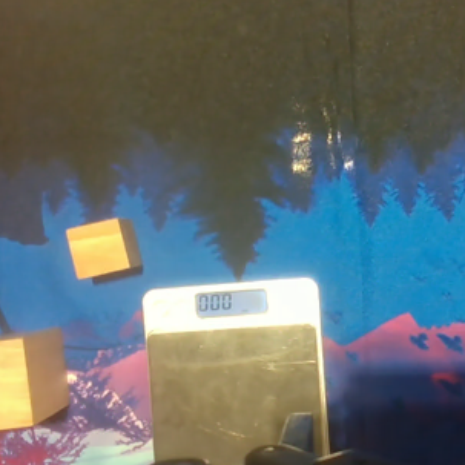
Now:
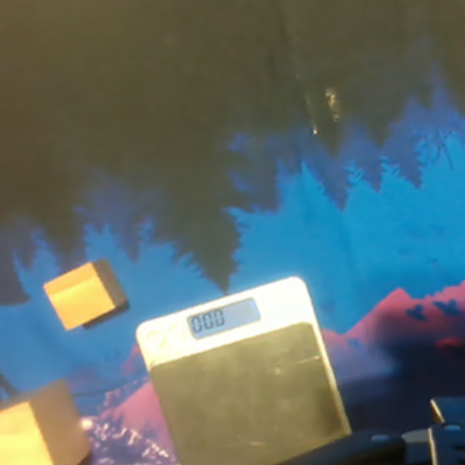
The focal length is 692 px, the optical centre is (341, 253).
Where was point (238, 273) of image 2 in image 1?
[255, 263]
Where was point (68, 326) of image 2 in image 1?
[80, 275]
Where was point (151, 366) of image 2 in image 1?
[149, 333]
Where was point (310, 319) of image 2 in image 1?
[315, 324]
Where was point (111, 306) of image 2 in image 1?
[126, 265]
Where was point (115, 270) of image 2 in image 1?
[138, 233]
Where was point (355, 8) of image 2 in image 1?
[425, 35]
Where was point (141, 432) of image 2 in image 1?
[123, 397]
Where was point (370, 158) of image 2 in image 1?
[408, 181]
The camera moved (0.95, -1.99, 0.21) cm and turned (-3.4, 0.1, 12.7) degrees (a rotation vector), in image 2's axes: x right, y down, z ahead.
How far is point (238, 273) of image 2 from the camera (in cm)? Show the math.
Match in image 1: (255, 263)
Lens distortion: small
Corrected for the turn = (255, 263) rotated by (3.4, -0.1, -12.7) degrees = (254, 241)
Disparity in y = 241 - 273 = -32 px
Pixels from centre = 241 - 253 = -12 px
Depth = (focal length × move down - pixels from centre × move ahead) / disparity = (692 × (-1.99) - (-12) × 0.21) / (-32) = (-1377.08 - (-2.52)) / (-32) = -1374.56 / (-32) = 43.0 cm
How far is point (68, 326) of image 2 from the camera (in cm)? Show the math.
Match in image 1: (80, 275)
Lens distortion: small
Corrected for the turn = (80, 275) rotated by (3.4, -0.1, -12.7) degrees = (86, 291)
Disparity in y = 291 - 326 = -35 px
Pixels from centre = 291 - 253 = 38 px
Depth = (focal length × move down - pixels from centre × move ahead) / disparity = (692 × (-1.99) - 38 × 0.21) / (-35) = (-1377.08 - 7.98) / (-35) = -1385.06 / (-35) = 39.6 cm
